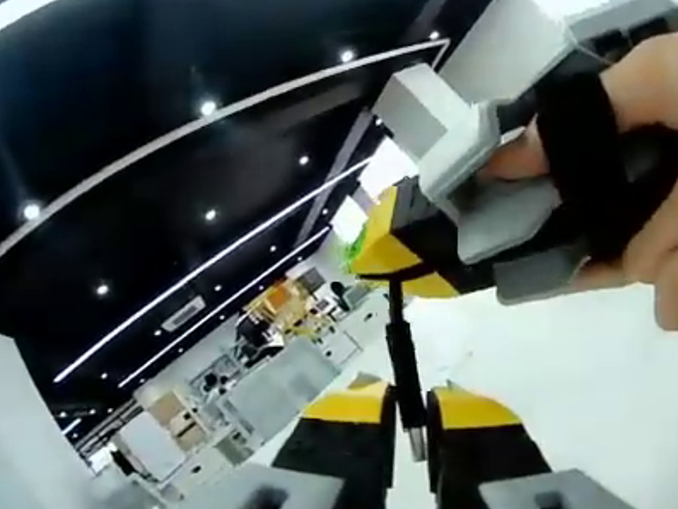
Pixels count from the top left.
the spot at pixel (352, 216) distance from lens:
6.27 m
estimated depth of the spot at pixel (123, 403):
5.08 m
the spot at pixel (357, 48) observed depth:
3.60 m
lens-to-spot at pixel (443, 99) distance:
4.19 m
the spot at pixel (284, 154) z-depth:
4.68 m
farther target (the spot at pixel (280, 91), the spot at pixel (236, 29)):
The spot at pixel (280, 91)
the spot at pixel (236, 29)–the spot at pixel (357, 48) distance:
1.73 m
